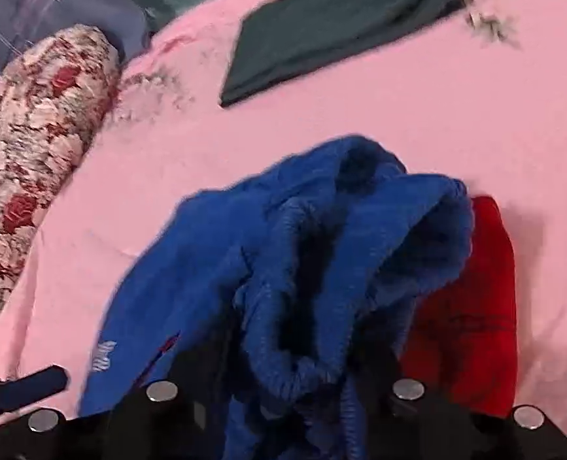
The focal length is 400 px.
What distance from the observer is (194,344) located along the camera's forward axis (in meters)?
0.103

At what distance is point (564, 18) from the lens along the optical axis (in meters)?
0.218

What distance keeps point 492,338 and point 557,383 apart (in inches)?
1.50

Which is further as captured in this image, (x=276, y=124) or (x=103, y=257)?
(x=103, y=257)

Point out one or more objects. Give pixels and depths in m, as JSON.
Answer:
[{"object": "blue pants", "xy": [292, 257], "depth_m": 0.114}, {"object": "dark folded cloth", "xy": [344, 15], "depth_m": 0.348}]

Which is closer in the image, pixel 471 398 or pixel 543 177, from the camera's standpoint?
pixel 471 398

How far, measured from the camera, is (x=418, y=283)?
11.8 centimetres

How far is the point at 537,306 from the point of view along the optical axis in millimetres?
150

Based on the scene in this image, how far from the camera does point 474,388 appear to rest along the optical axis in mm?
130

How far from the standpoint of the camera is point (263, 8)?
44.1 centimetres

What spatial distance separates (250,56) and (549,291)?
0.376 m

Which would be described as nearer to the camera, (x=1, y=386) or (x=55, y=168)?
(x=1, y=386)

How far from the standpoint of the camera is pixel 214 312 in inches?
4.55

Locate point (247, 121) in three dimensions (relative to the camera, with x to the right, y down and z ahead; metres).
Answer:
(-0.035, -0.107, 0.384)

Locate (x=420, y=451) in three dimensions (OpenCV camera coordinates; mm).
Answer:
(24, 40, 61)

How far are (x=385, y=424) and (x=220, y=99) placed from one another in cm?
40.7

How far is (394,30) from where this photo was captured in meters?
0.308

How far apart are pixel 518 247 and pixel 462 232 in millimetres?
76
